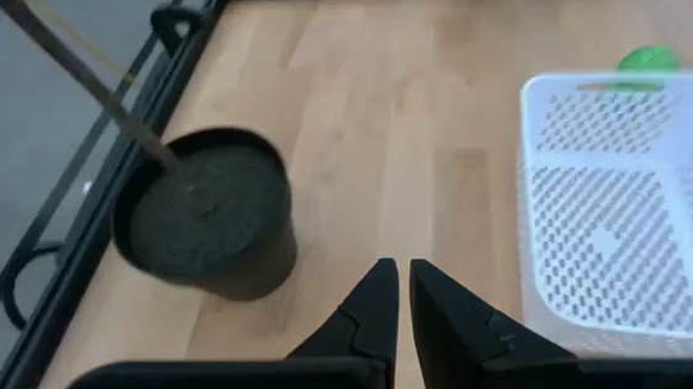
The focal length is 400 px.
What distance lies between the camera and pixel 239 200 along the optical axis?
0.282 metres

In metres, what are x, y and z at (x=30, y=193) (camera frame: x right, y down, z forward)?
(-1.247, -0.003, 1.652)

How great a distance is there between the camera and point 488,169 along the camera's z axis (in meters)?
0.362

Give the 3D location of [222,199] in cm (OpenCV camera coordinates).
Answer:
(-8.6, 0.4, 28.5)

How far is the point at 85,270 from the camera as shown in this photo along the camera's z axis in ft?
1.202

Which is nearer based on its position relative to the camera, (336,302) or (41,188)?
(336,302)

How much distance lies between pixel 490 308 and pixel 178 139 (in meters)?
0.287

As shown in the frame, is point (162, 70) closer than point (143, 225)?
No

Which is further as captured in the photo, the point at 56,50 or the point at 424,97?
the point at 424,97

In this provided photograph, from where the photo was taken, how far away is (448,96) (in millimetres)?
424

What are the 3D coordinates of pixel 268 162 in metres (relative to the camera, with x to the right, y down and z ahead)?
(-0.056, -0.023, 0.294)

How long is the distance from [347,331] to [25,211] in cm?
196.7

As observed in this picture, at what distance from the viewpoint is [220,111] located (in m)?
0.471

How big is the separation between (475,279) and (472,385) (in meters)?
0.262

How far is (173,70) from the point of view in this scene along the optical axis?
1.655ft

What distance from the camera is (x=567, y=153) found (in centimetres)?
34.7

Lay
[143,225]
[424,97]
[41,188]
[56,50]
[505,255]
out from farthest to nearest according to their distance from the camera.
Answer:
[41,188] > [424,97] > [505,255] > [143,225] > [56,50]

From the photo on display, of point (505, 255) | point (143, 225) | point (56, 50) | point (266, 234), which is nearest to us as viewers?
point (56, 50)

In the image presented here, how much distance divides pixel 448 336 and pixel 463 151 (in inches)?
13.00

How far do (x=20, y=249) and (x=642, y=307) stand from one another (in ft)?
5.922

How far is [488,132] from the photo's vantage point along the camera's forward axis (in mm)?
387

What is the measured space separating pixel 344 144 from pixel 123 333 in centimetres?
25.5

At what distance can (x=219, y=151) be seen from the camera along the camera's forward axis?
1.026 feet
